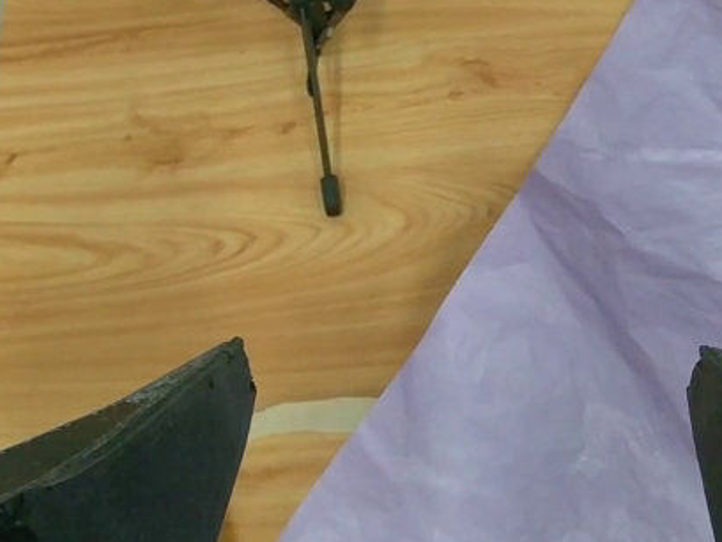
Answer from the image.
Q1. Of the surface at x=128, y=484 and the surface at x=342, y=167, which one is farther from the camera? Answer in a sentence.
A1. Of the surface at x=342, y=167 and the surface at x=128, y=484, the one farther from the camera is the surface at x=342, y=167.

Q2. Looking at this photo, is the surface at x=301, y=390 farther from the camera than the surface at x=167, y=402? (Y/N)
A2. Y

Q3. Give the depth of the surface at x=317, y=346 relative to the camera. Answer in a sentence.
A3. The z-distance from the camera to the surface at x=317, y=346 is 0.402m.

Q4. What depth does the camera see the surface at x=682, y=121 at? Answer in a sentence.
A4. Measured from the camera, the surface at x=682, y=121 is 0.399m away.

